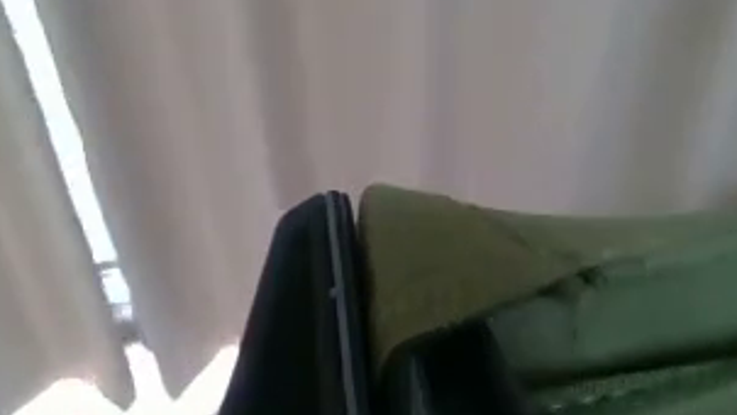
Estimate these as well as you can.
1. What's the camera depth reading for the spot at pixel <120, 350>? (in centimetres)
100.3 cm.
2. What's the camera depth reading for the spot at pixel <128, 262>? (in centimetres)
91.5 cm.
3. What's the camera depth reading for the spot at pixel <716, 47>? (in centimetres)
93.4 cm.
4. What's the camera depth reading for the spot at pixel <20, 155>? (in centimetres)
81.9 cm.
5. What's the camera depth reading for the spot at pixel <71, 404>? (in centimetres)
106.3 cm.
6. What's the camera depth reading for the spot at pixel <625, 169>? (in centimetres)
102.6 cm.
